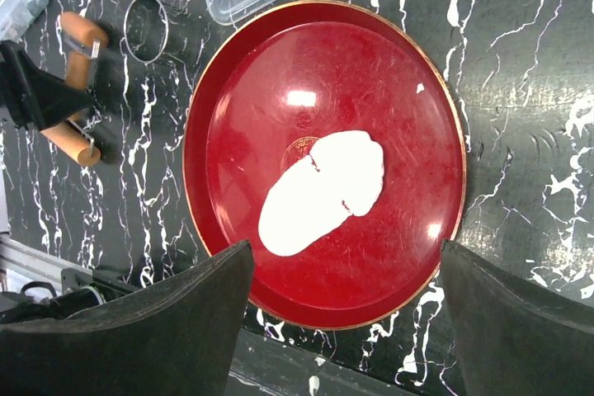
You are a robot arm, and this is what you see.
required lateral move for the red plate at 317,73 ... left
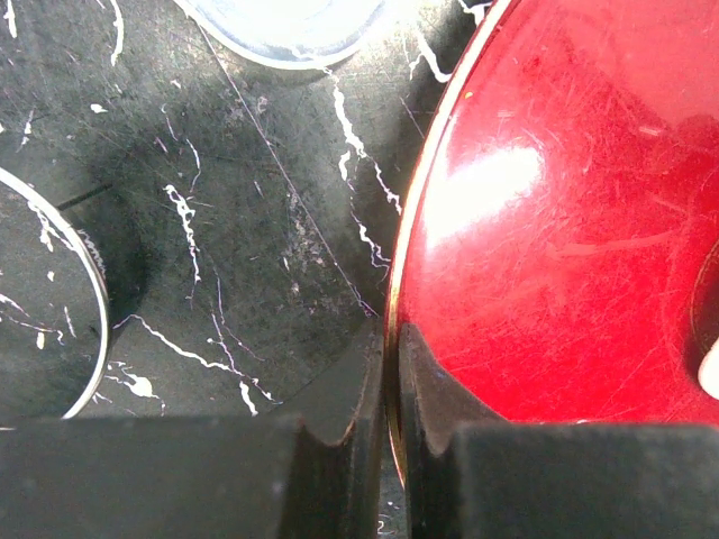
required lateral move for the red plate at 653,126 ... right
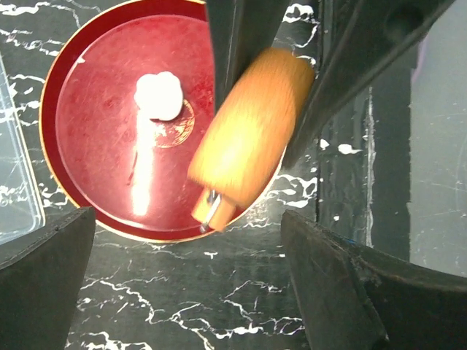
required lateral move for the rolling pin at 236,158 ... right
